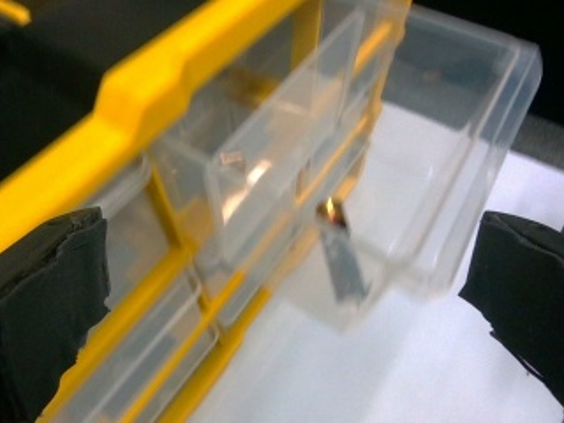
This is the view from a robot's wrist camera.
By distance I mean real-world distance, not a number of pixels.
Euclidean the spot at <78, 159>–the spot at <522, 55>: 16.5 cm
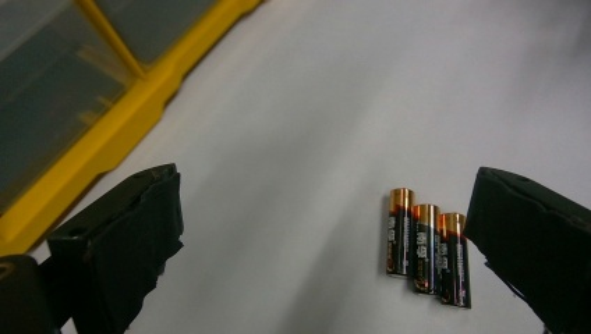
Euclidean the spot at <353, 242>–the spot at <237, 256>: 6.8 cm
